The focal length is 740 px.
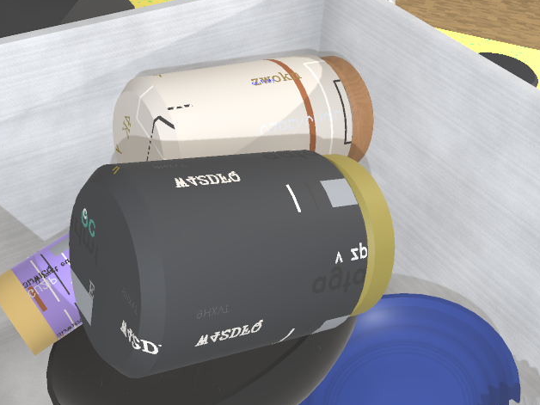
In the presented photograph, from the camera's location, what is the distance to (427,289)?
498 mm

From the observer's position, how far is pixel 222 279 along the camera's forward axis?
25.3 centimetres

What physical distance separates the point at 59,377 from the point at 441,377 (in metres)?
0.211

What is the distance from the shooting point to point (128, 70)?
43.4 centimetres

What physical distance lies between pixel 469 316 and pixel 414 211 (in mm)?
90

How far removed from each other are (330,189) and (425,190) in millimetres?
193

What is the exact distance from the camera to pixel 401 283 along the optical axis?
0.521 m

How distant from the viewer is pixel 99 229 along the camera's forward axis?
268mm

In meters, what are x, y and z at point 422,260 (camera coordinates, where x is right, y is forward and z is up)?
(0.102, 0.493, -0.039)

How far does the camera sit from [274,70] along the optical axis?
0.394 m

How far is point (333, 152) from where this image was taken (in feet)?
1.330

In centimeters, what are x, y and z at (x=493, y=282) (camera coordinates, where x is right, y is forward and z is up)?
(13.3, 44.2, -4.8)

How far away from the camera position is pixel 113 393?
1.397 feet

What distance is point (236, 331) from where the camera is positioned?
0.266 m

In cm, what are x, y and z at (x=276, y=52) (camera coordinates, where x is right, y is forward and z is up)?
(0.4, 49.2, 10.0)

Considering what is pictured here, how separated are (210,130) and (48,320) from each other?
14.1 cm

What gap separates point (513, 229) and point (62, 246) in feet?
0.829

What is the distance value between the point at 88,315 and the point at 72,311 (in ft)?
0.427
